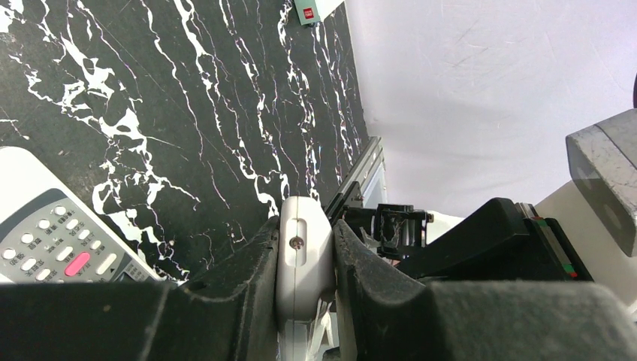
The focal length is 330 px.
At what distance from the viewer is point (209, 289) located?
70 mm

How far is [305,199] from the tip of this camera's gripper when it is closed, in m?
0.03

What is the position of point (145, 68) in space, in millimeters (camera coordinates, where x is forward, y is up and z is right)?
(238, 85, -123)

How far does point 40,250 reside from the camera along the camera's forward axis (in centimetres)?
16.7

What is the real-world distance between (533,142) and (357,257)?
2.293 feet

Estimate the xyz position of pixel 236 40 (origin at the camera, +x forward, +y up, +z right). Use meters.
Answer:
(0.326, 0.144, -0.077)

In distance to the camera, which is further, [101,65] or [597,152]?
[101,65]

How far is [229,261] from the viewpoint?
0.305ft

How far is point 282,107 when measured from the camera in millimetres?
405

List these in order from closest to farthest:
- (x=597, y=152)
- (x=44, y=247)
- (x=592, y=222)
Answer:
(x=597, y=152) < (x=592, y=222) < (x=44, y=247)

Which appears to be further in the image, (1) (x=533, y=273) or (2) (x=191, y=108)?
(2) (x=191, y=108)

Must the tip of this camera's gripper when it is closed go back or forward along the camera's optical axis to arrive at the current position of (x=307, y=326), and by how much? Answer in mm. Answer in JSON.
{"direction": "back", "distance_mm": 43}

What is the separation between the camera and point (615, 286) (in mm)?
131

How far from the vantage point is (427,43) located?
62.5 centimetres

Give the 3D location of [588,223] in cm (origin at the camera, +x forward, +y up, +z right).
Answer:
(13.9, -1.7, 12.0)

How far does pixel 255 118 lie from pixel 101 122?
0.552 feet

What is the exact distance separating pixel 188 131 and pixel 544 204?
10.03 inches

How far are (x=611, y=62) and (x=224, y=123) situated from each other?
627mm

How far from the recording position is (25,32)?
174 mm

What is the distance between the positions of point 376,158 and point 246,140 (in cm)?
47.5

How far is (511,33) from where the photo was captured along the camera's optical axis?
0.56 m

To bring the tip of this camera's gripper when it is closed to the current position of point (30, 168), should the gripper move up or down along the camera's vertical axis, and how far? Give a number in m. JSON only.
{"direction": "up", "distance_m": 0.026}

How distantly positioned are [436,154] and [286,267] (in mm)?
705

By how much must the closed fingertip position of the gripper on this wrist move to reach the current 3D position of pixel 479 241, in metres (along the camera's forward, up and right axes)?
(0.009, -0.011, 0.084)

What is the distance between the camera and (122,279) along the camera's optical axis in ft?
0.68

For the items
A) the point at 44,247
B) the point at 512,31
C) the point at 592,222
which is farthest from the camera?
the point at 512,31

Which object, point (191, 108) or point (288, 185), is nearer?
point (191, 108)
